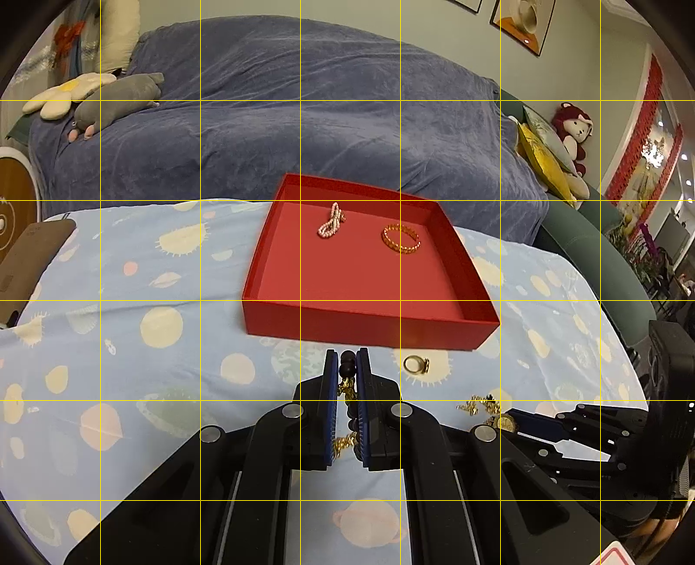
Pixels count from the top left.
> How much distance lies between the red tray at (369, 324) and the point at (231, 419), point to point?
Roughly 13.6cm
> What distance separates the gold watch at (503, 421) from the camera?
Roughly 16.7cm
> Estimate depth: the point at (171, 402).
Roughly 16.3cm
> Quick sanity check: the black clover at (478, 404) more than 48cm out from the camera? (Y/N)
N
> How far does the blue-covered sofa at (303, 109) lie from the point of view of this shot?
Roughly 84.1cm
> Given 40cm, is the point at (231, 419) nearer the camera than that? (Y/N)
Y
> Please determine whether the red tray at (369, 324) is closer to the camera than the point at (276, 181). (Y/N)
Y
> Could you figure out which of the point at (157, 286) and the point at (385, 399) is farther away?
The point at (157, 286)
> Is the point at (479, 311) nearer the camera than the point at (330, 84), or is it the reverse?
The point at (479, 311)
